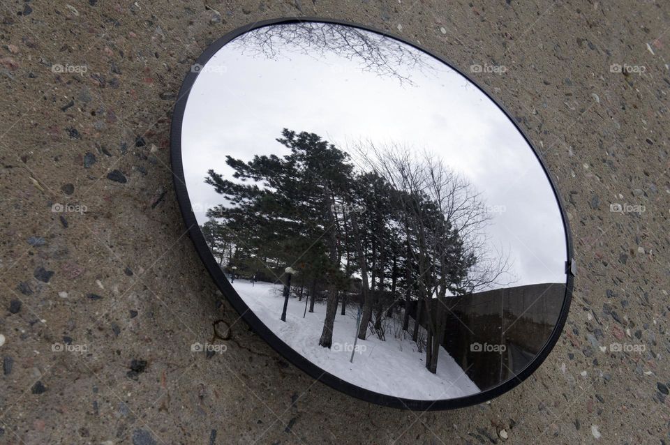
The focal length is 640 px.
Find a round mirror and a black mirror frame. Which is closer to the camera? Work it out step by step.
Round mirror: pixel (370, 214), depth ≈ 93.3 cm
Black mirror frame: pixel (262, 327), depth ≈ 82.0 cm
Comparison: 82.0 < 93.3
Answer: black mirror frame
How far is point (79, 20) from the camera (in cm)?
87.3
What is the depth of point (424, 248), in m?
0.967
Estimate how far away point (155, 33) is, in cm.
94.0
